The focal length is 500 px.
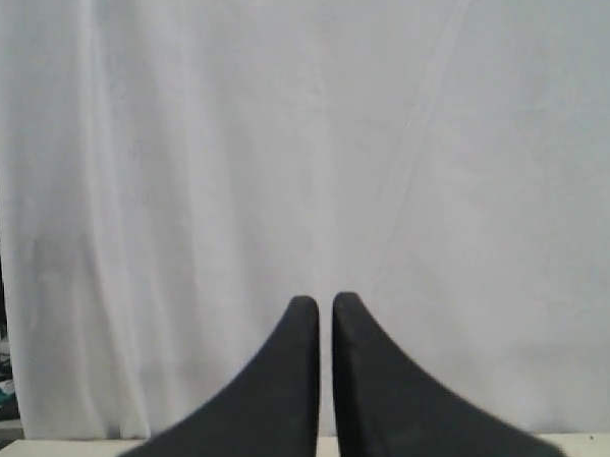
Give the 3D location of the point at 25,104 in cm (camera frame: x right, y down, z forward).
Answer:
(-46.6, -20.8, 83.9)

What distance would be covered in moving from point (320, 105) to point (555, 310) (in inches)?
16.95

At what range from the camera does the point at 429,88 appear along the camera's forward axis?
0.687m

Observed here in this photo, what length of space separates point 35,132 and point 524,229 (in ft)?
2.563

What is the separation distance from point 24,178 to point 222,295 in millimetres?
397

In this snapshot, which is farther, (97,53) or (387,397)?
(97,53)

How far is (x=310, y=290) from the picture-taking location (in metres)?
0.773

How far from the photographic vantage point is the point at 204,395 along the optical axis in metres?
0.849

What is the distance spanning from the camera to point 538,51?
0.647 metres

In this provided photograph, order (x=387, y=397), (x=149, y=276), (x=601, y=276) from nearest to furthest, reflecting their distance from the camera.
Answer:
(x=387, y=397)
(x=601, y=276)
(x=149, y=276)

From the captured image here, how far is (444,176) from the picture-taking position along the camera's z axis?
69.7 cm

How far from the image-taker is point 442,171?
0.697 metres

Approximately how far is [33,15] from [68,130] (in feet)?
0.645

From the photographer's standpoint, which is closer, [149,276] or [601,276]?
[601,276]

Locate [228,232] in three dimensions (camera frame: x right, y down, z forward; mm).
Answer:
(-121, 6, 796)

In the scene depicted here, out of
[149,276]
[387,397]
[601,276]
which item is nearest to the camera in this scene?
[387,397]

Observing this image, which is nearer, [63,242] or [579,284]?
[579,284]

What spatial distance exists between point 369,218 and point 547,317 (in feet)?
0.896

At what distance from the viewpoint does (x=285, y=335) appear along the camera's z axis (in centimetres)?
10.0

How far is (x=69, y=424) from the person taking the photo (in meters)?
0.910

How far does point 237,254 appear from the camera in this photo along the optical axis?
2.616 feet

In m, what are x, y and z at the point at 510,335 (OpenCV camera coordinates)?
(0.284, 0.147, 0.703)

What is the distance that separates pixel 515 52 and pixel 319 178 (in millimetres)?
311
